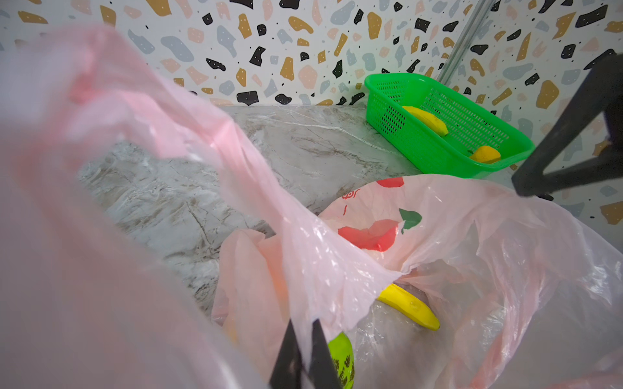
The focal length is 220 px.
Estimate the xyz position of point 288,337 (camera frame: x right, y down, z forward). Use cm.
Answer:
(-0.7, 4.5, 7.7)

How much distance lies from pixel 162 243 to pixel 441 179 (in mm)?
349

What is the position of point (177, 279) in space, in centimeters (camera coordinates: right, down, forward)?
(-16.3, 9.0, 27.1)

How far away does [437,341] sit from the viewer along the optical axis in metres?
0.285

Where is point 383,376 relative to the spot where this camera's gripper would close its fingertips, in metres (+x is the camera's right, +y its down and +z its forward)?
(0.087, 0.138, 0.156)

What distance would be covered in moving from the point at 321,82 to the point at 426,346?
61.5cm

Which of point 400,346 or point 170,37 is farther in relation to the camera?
point 170,37

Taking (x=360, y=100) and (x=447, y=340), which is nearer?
(x=447, y=340)

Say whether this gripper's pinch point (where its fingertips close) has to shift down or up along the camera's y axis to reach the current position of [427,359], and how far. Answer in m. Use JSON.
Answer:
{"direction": "down", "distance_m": 0.132}

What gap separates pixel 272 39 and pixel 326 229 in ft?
1.841

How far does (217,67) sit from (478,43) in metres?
0.754

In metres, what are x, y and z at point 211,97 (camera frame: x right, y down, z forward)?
(-0.241, -0.246, 0.546)

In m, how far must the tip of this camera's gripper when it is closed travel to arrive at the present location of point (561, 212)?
0.214

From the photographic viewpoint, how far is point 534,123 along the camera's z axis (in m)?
0.576

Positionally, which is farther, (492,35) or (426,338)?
(492,35)

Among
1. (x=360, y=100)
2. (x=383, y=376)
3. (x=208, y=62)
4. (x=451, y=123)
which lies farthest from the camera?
(x=360, y=100)

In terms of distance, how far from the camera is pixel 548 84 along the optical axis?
1.778 feet

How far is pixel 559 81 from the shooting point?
52.5 centimetres

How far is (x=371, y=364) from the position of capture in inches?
10.10

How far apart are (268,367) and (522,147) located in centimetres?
66.1

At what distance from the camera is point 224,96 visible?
55.5 centimetres

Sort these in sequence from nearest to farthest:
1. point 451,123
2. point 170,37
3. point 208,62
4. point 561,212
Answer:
point 561,212, point 170,37, point 208,62, point 451,123

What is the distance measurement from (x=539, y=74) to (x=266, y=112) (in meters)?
0.696

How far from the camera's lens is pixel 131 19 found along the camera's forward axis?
401 millimetres

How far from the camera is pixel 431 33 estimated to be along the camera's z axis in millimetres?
639

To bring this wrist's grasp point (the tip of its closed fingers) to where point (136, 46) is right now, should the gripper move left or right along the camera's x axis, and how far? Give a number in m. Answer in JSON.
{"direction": "left", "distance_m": 0.336}

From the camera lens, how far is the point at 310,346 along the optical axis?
0.238ft
